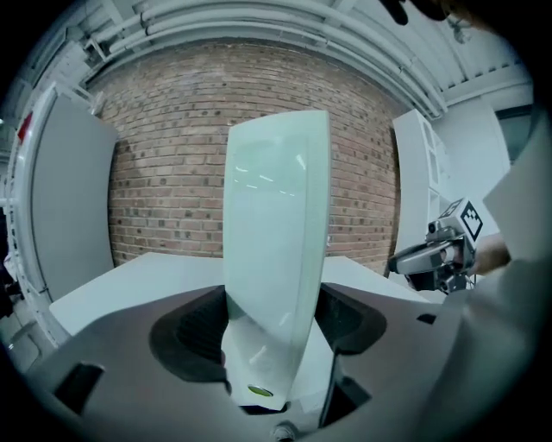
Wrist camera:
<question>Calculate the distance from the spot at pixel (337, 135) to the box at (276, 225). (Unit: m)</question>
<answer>0.989m</answer>
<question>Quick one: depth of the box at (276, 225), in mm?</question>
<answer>58mm</answer>
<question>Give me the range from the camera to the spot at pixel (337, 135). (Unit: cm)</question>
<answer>73.7cm</answer>
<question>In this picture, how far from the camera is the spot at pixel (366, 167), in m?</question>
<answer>0.800m</answer>
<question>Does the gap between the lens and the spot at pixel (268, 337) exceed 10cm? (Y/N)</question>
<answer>N</answer>
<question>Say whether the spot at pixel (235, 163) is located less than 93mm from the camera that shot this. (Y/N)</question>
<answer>Y</answer>
